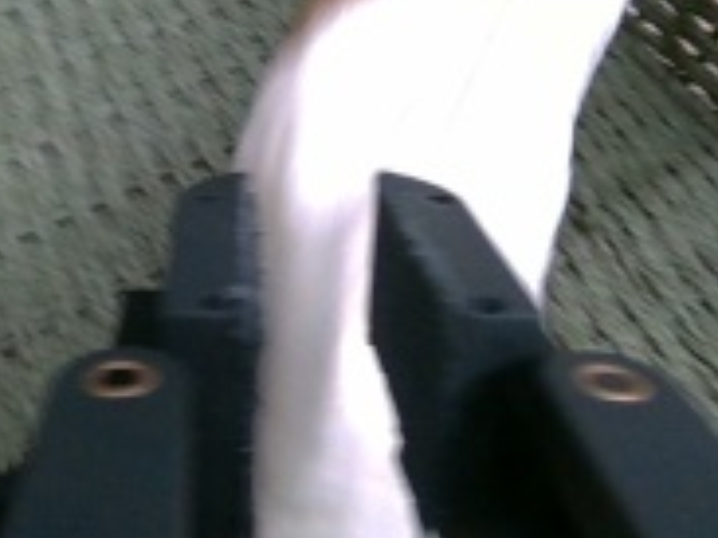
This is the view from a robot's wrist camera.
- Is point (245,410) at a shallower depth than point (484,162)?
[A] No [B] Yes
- B
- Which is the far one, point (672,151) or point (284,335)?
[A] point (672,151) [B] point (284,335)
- A
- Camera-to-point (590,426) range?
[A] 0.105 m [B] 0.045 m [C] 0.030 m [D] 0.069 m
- D
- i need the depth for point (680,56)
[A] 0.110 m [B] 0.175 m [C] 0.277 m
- C
